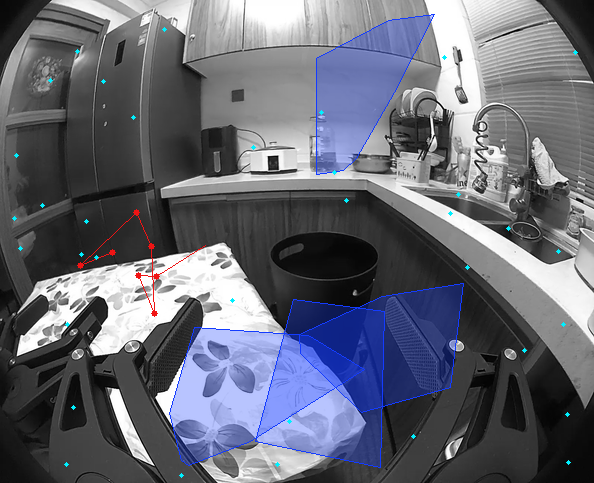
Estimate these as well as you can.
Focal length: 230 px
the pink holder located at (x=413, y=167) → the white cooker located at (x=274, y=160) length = 69.8 centimeters.
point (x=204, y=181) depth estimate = 107.3 centimeters.
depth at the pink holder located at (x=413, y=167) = 82.0 centimeters.
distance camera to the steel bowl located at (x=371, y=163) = 121.8 centimeters.
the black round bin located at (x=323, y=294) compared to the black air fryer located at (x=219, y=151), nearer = The black round bin.
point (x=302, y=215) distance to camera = 101.9 centimeters.
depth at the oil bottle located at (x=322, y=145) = 121.6 centimeters.
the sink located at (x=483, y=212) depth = 66.1 centimeters.
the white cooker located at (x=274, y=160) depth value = 115.1 centimeters.
